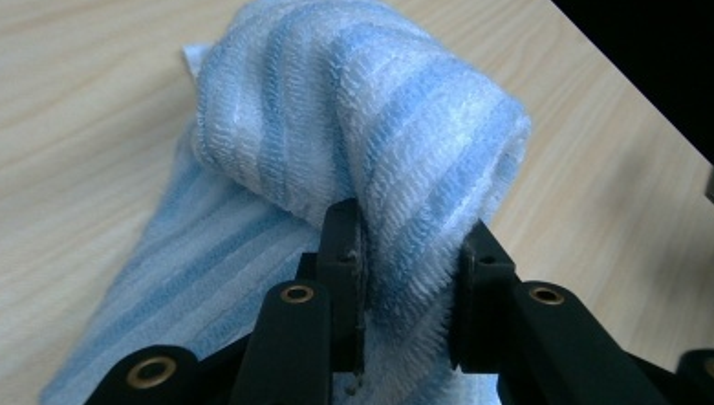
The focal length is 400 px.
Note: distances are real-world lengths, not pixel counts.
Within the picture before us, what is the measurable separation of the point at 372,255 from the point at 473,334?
1.06 inches

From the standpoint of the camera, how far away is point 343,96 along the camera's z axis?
3.61 inches

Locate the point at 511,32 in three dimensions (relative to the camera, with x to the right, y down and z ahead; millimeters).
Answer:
(114, -125, 290)

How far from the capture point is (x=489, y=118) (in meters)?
0.09

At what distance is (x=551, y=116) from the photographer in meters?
0.27

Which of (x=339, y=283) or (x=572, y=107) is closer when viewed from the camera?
(x=339, y=283)

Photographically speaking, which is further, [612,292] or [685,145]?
[685,145]

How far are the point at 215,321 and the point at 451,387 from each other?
8.0 centimetres

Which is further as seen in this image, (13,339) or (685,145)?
(685,145)

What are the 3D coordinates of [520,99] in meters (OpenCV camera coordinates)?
(0.109, -0.068, 0.262)

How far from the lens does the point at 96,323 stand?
13.2 centimetres

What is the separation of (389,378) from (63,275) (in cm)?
11.7

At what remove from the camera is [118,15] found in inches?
7.16

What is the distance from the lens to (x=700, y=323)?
23.7cm

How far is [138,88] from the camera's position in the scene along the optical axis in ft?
0.56

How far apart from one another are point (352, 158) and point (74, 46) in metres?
0.15

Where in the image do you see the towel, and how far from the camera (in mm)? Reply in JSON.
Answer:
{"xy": [405, 160], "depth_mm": 85}

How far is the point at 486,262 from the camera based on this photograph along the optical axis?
0.08m
